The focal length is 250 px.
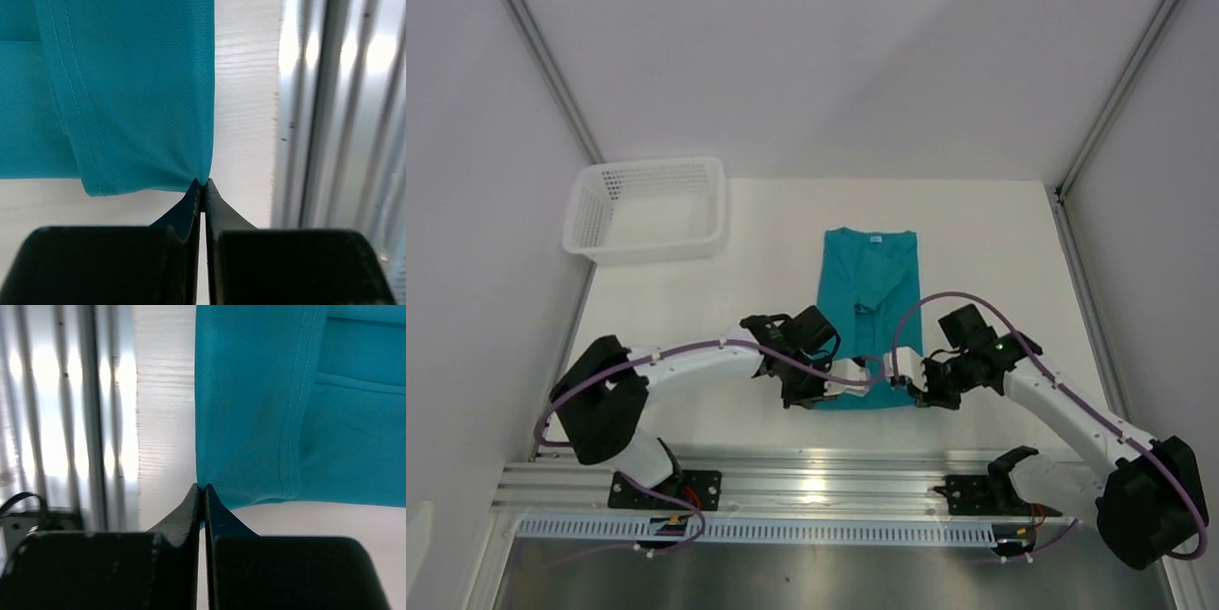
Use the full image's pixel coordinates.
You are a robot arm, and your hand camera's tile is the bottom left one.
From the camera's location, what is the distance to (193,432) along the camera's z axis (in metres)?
0.211

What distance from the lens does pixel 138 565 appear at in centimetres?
3.4

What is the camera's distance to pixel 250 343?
0.585 feet

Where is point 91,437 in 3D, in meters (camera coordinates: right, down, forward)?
(-0.098, -0.016, 0.217)

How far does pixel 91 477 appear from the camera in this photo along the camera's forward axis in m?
0.225

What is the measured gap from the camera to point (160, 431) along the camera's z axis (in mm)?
212

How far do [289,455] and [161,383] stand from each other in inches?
4.61

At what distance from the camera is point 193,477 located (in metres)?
0.221

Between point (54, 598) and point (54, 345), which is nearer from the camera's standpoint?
point (54, 598)

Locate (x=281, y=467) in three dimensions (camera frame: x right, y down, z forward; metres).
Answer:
(0.061, 0.009, 0.198)

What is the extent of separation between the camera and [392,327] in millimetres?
178

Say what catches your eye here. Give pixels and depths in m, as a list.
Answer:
- cloth (285, 400): 0.189 m

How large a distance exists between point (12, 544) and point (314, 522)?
280 mm

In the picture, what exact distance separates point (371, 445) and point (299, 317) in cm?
11.3

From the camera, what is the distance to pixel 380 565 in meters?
0.236

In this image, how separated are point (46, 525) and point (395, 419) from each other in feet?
1.014

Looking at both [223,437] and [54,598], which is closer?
[54,598]
